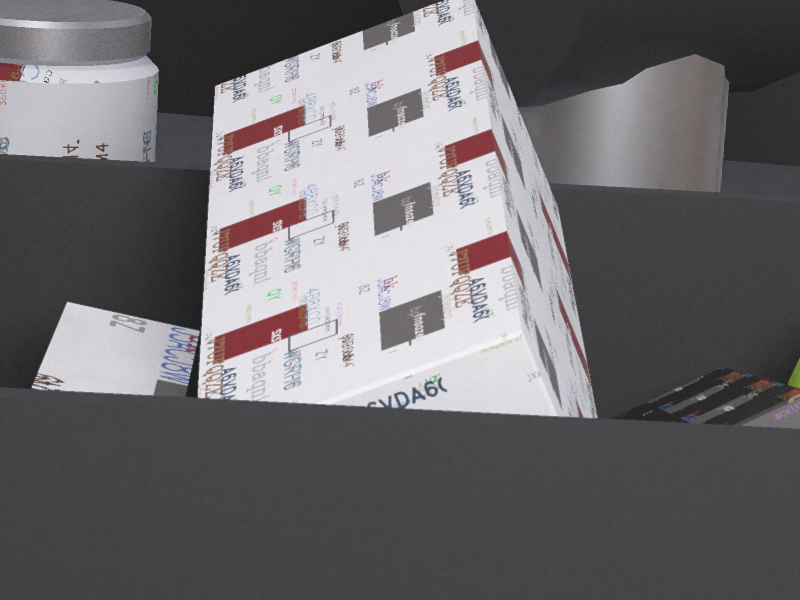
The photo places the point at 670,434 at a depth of 23.9 inches.
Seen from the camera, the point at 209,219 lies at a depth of 28.7 inches.
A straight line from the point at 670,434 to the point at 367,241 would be 4.2 inches long.
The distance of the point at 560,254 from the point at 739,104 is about 33.2 inches.
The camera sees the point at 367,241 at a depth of 27.0 inches.
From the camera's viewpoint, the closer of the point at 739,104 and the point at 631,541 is the point at 631,541.
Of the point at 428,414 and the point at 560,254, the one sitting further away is the point at 560,254.
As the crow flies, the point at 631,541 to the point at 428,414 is 1.9 inches.
